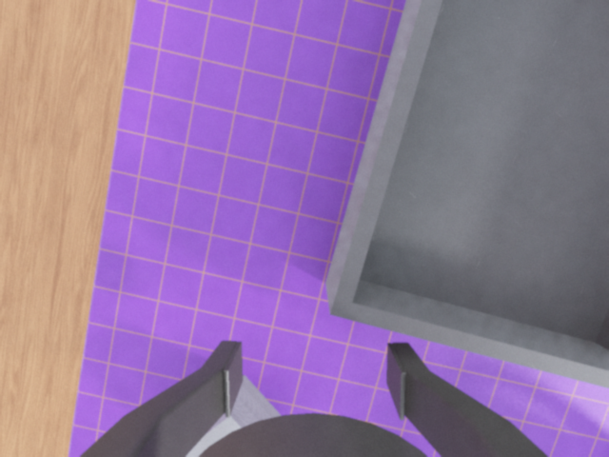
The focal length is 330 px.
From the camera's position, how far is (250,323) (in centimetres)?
19.8

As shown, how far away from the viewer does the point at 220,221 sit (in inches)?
7.48

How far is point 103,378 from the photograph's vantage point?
0.670 feet

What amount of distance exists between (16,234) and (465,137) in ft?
4.54

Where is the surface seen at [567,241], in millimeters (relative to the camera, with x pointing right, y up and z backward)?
(146, -7, -184)

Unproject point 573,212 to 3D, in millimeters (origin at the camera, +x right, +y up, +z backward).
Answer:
(147, 9, -182)

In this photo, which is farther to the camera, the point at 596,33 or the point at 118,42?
the point at 118,42

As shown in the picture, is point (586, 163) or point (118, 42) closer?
point (586, 163)

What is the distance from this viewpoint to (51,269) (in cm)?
111.1

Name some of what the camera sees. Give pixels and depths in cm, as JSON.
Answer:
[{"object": "tray", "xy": [487, 187], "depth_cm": 18.2}]

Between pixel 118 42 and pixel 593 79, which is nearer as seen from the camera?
pixel 593 79

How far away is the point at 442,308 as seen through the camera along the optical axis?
6.92 inches

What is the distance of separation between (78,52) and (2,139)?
1.219ft

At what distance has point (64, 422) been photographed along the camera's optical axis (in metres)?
1.18

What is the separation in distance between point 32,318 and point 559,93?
58.19 inches

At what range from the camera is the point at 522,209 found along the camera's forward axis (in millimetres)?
183

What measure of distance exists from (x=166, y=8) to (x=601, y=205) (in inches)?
10.11

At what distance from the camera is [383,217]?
0.18m
